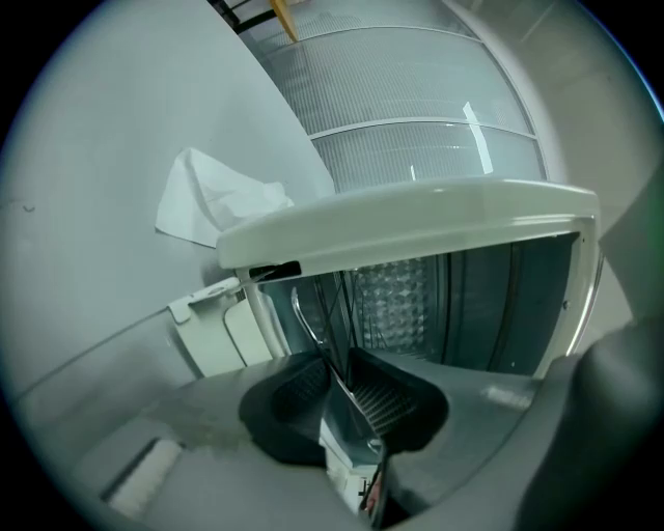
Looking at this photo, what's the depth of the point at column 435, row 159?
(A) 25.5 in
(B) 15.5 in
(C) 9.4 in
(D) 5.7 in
A
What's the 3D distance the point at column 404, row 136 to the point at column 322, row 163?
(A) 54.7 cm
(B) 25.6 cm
A
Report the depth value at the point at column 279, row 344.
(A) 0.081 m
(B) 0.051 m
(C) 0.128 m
A
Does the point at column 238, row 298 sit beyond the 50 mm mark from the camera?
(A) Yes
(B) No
A
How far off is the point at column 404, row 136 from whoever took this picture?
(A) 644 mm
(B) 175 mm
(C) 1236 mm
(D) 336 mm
A
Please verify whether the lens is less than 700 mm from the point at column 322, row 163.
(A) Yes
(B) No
A
